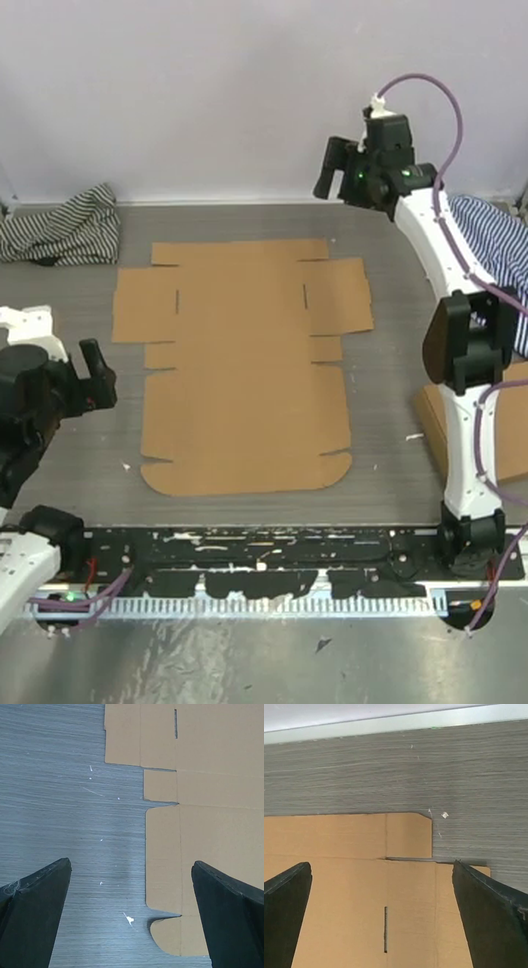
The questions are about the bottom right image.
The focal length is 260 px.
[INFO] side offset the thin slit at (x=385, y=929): 5 mm to the right
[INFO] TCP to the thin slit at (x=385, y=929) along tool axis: 37 mm
